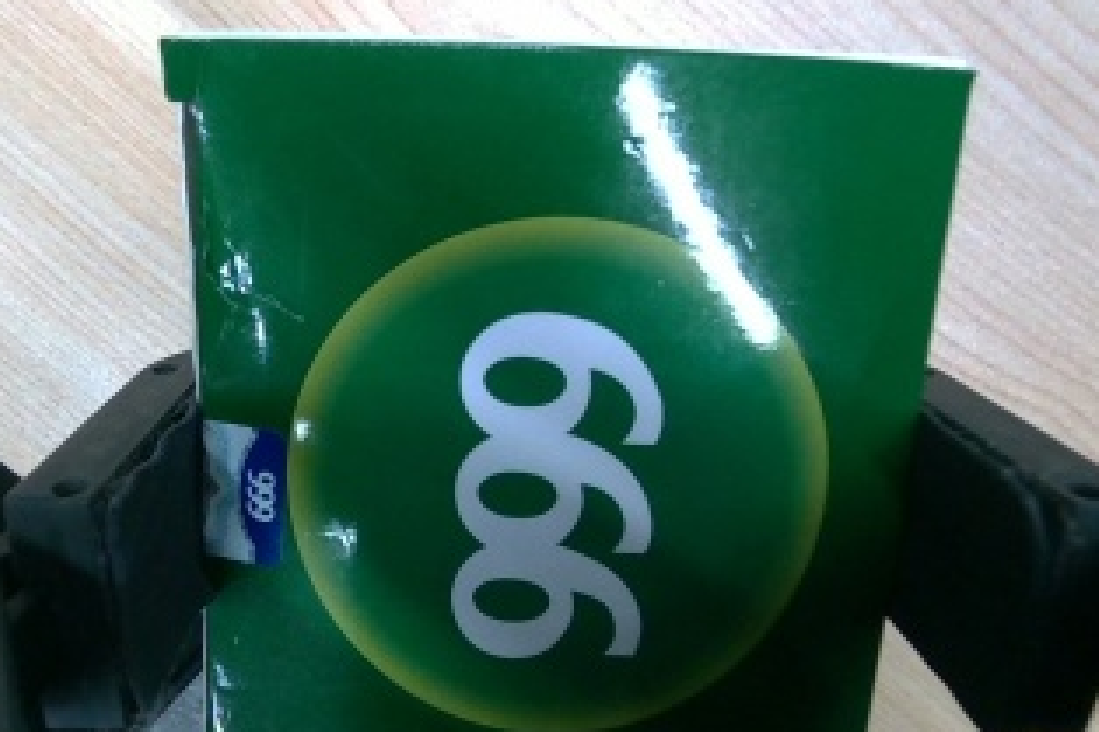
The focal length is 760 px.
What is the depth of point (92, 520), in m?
0.064
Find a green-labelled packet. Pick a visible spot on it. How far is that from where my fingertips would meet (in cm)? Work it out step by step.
Where the fingertips would meet: pixel (520, 394), depth ≈ 11.2 cm
Green-labelled packet: pixel (568, 257), depth ≈ 7.4 cm
Ahead = object depth - fingertip depth = 7.4 - 11.2 = -3.8 cm
Right of the fingertips ≈ 0.2 cm
Down from the fingertips ≈ -1.6 cm
Distance = sqrt(ahead^2 + right^2 + down^2) = sqrt((-3.8)^2 + 0.2^2 + (-1.6)^2) = 4.1 cm
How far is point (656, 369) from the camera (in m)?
0.076
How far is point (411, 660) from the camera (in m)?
0.083
